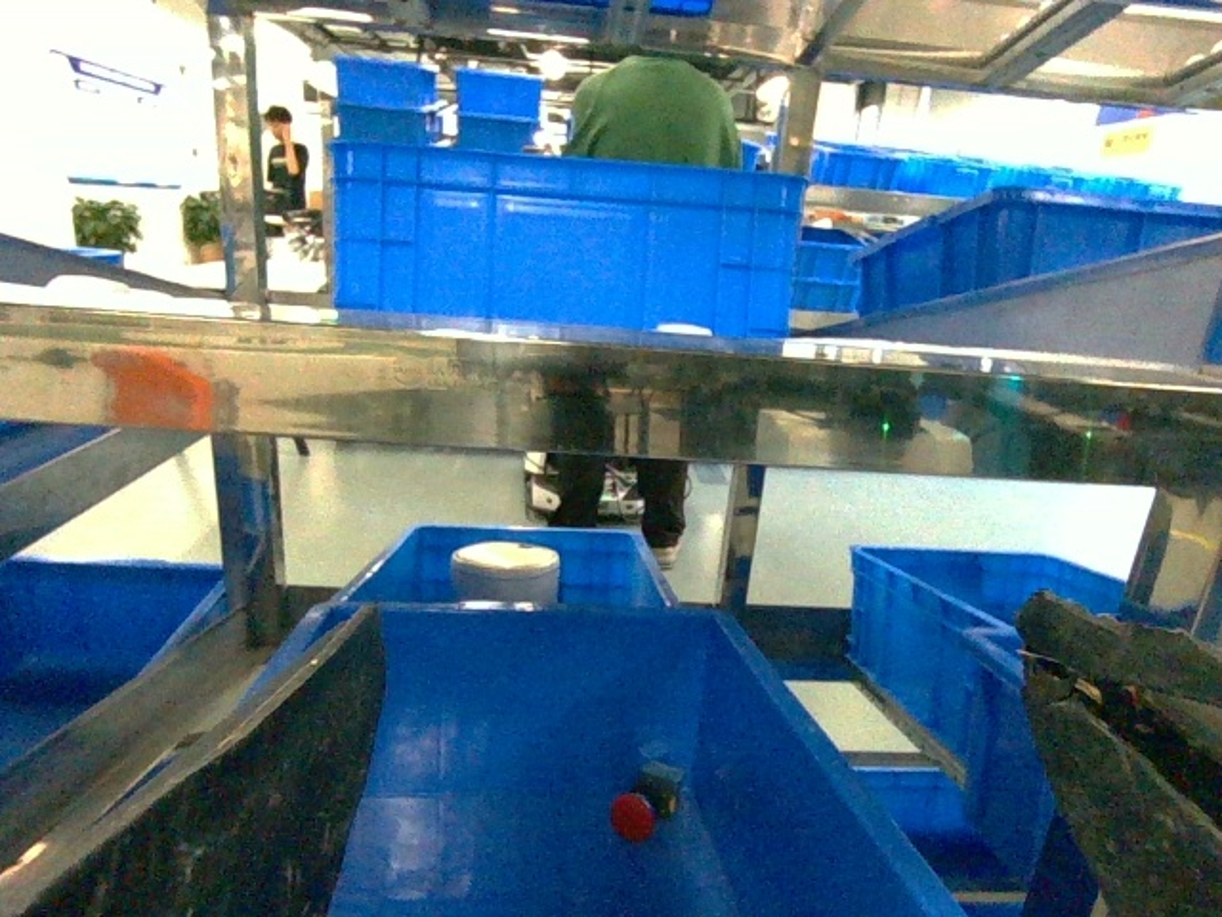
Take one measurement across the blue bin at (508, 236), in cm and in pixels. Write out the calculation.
Real span ~ 40.1 cm
Edges: (337, 224), (792, 257)
Apparent span = sqrt((792 - 337)**2 + (257 - 224)**2) = 456 px
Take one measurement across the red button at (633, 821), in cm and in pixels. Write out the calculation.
Real span ~ 3.6 cm
Edges: (633, 793), (633, 841)
Apparent span = 841 - 793 = 48 px
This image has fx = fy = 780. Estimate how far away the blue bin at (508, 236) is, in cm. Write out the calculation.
Depth = focal length * real span / apparent span = 780 * 40.1 / 456 = 68.6 cm
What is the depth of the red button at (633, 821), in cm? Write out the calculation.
Depth = focal length * real span / apparent span = 780 * 3.6 / 48 = 58.5 cm
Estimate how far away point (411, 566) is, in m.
1.00
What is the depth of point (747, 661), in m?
0.58
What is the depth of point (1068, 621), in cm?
9.0
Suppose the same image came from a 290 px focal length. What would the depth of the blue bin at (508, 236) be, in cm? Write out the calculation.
Depth = focal length * real span / apparent span = 290 * 40.1 / 456 = 25.5 cm
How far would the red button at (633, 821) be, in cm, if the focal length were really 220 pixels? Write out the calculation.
Depth = focal length * real span / apparent span = 220 * 3.6 / 48 = 16.5 cm
